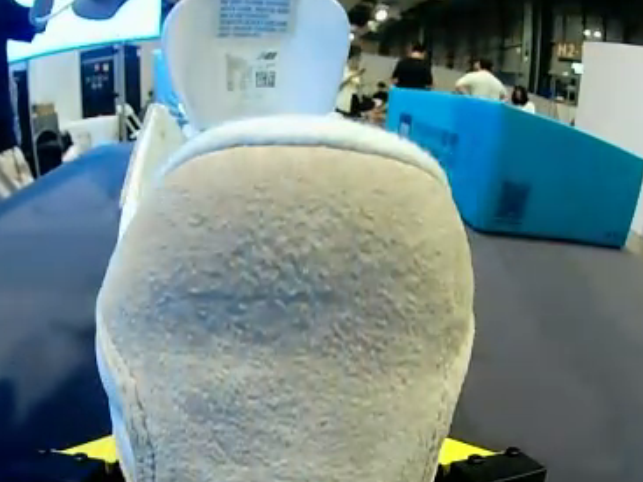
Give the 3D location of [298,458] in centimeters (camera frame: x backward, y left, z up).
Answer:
(-5.3, 0.3, -3.5)

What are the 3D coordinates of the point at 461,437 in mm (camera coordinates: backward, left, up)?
(-138, -65, -83)

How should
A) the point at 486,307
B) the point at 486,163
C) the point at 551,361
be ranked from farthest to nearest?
the point at 486,163, the point at 486,307, the point at 551,361

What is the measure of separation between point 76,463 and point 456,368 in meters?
0.089

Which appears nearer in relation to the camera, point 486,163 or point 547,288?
point 547,288

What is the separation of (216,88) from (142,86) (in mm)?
4632

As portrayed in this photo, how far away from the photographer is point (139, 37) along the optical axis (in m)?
1.498

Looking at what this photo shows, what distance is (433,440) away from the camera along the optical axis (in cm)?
6.1

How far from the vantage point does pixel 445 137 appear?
0.447 metres

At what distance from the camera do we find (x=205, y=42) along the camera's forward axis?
12.8 centimetres

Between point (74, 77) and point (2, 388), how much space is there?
5231mm

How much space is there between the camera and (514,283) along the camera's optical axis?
0.279 meters

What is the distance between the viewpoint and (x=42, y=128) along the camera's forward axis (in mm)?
2358

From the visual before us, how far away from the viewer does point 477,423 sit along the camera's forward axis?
146mm

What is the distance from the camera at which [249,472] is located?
0.052 meters

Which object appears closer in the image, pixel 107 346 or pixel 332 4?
pixel 107 346

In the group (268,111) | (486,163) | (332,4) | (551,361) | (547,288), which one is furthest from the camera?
(486,163)

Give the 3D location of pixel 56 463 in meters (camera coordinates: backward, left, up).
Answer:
(-0.059, 0.063, -0.051)

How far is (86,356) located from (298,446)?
0.161m

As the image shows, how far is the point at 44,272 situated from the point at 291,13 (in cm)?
25.6

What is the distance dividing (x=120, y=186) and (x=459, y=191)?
1.431 ft

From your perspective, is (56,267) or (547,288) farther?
(547,288)

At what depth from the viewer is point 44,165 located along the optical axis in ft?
7.395
